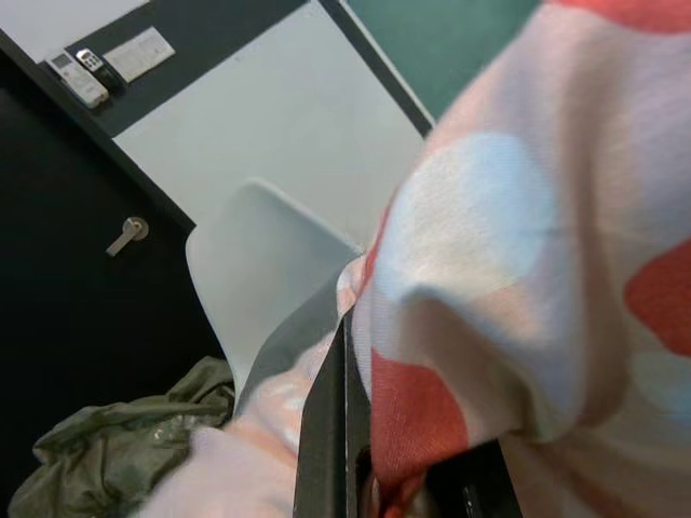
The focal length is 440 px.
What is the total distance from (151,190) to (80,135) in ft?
0.840

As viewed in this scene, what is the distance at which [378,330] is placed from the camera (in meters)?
0.064

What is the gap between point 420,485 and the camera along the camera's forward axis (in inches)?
2.42

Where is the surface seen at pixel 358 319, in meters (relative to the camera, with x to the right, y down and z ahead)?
(0.002, 0.011, 0.071)

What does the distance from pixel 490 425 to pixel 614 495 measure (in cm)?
3.4

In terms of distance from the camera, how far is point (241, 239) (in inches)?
36.44

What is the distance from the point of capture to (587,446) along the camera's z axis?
0.073 meters

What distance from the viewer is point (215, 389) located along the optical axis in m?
1.040

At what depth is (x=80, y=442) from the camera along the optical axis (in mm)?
937

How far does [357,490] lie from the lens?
2.40 inches

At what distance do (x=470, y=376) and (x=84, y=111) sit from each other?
4.053 feet

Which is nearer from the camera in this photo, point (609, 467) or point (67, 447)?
point (609, 467)

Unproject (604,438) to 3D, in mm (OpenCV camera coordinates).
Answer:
(42, 30, 71)

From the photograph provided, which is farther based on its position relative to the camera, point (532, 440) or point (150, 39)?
point (150, 39)

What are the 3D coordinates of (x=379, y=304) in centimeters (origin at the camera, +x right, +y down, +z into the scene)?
(0.5, 0.7, 6.4)

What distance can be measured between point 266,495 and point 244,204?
873mm

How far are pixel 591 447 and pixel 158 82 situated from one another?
1277mm

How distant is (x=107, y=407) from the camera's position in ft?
3.121

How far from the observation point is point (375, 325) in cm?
6.5

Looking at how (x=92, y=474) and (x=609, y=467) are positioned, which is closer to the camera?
(x=609, y=467)

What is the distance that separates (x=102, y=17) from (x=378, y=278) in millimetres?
1335
